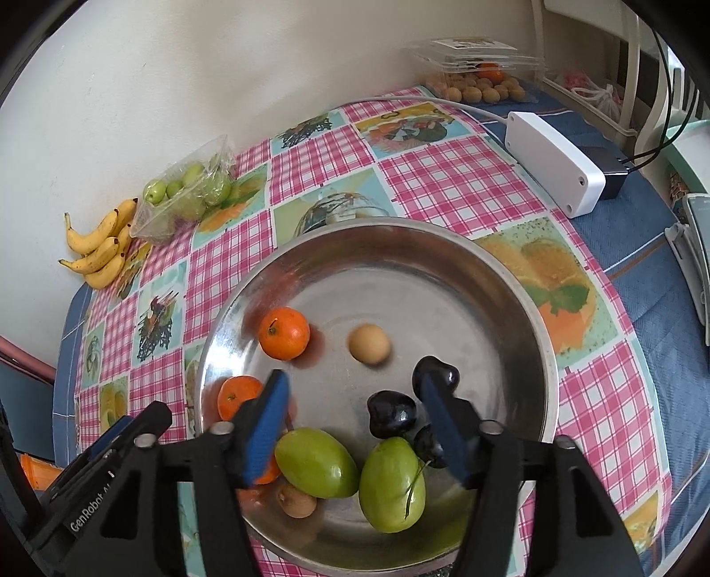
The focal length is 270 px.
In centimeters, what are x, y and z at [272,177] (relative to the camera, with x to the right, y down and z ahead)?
(-10.4, -16.4, 31.2)

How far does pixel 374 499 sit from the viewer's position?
4.46 inches

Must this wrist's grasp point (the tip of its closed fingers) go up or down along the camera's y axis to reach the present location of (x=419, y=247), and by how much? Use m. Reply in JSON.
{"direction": "up", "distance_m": 0.076}

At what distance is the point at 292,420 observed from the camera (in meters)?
0.178

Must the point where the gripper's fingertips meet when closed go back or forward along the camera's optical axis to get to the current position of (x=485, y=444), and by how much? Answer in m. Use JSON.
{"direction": "back", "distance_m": 0.065}

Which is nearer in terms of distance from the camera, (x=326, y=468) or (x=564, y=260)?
(x=326, y=468)

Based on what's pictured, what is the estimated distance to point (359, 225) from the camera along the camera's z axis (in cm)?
18.8

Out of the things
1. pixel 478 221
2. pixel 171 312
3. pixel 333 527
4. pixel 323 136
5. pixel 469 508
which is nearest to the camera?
pixel 469 508

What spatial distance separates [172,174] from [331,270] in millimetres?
372

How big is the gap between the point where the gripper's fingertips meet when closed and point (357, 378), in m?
0.050

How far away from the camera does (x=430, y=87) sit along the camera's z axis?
11.84 inches

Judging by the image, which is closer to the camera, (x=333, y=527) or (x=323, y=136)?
(x=333, y=527)

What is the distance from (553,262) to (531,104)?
29.3 centimetres

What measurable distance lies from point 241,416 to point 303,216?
0.215 meters

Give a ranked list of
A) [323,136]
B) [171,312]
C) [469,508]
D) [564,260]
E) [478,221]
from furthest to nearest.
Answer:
[323,136]
[171,312]
[478,221]
[564,260]
[469,508]

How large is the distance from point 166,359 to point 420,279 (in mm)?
267

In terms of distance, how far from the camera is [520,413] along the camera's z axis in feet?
0.402

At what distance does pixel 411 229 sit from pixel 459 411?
0.127 m

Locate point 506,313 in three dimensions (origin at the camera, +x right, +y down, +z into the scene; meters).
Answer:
(0.090, 0.005, 0.142)

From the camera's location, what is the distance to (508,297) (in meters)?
0.140

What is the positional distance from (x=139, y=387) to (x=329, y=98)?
0.490 metres

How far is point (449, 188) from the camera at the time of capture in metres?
0.219

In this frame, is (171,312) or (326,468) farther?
(171,312)

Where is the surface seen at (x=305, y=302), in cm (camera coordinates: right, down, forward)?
(-3.7, -0.2, 21.1)

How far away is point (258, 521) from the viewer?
126mm

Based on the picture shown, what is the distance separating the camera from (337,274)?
0.208m

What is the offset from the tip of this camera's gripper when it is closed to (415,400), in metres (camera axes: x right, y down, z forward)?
(0.037, 0.023, 0.030)
